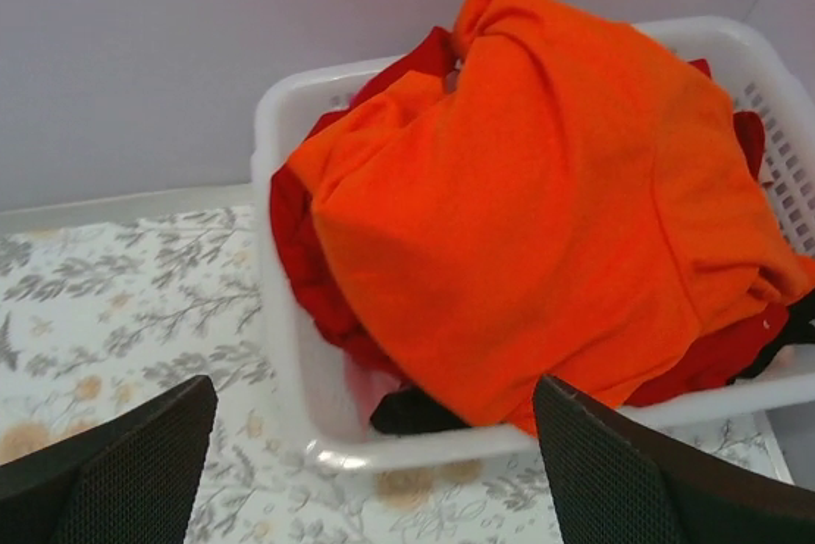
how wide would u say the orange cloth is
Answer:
16.4cm
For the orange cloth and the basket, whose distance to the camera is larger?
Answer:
The basket
